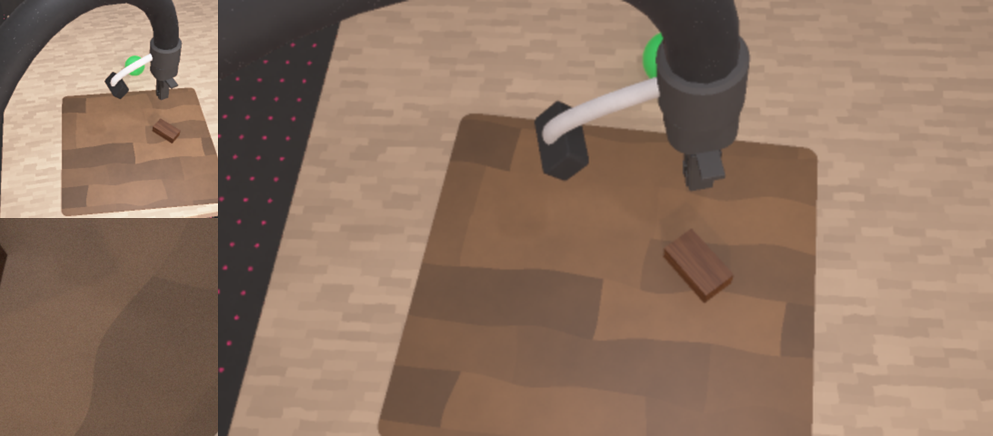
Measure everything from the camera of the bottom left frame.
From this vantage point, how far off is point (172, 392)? Roughly 0.217 metres from the viewpoint.
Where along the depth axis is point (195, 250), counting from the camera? I'd estimate 0.170 metres.
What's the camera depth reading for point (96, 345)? Around 0.198 metres.
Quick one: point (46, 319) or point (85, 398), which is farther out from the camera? My answer is point (85, 398).
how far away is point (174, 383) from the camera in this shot About 0.214 metres from the camera.
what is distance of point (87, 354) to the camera Maybe 0.201 metres.
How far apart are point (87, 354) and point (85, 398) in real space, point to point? 0.027 metres
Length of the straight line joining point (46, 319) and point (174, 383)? Roughly 0.063 metres.
